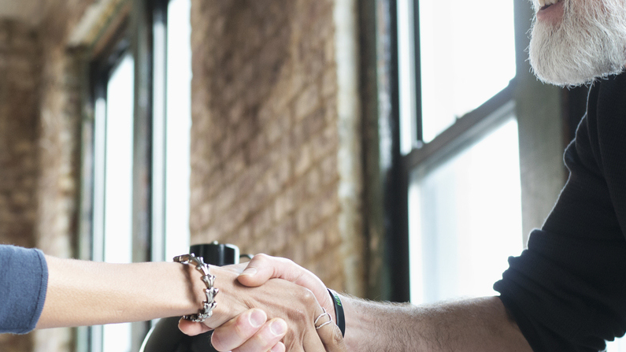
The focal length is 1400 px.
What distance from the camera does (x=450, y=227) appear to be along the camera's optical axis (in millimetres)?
3483

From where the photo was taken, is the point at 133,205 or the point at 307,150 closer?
the point at 307,150

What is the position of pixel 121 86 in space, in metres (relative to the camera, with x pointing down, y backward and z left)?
(-0.46, -7.09, 0.98)

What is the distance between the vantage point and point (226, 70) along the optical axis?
4.82 meters

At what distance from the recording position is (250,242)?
447 centimetres

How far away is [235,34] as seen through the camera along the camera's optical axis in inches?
187

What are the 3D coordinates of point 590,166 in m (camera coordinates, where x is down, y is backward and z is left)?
(-0.01, -2.10, -0.41)

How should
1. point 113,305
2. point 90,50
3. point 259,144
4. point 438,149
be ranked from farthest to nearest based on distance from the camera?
point 90,50 > point 259,144 > point 438,149 > point 113,305

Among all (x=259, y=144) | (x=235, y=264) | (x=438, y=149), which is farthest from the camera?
(x=259, y=144)

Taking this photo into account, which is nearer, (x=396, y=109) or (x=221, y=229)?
(x=396, y=109)

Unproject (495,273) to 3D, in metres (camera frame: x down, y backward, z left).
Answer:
(0.22, -3.18, -0.41)

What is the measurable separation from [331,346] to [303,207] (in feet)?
6.04

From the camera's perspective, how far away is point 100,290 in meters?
1.80

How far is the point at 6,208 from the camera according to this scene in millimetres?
8079

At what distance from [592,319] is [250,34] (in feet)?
8.69

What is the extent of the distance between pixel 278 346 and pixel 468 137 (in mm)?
1287

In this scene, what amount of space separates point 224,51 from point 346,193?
1202 mm

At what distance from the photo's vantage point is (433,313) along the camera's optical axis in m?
2.22

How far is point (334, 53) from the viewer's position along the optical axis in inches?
154

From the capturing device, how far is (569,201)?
2144mm

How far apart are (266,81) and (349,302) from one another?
2.21 metres

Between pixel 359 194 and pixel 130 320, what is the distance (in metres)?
2.01

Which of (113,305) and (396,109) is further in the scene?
(396,109)
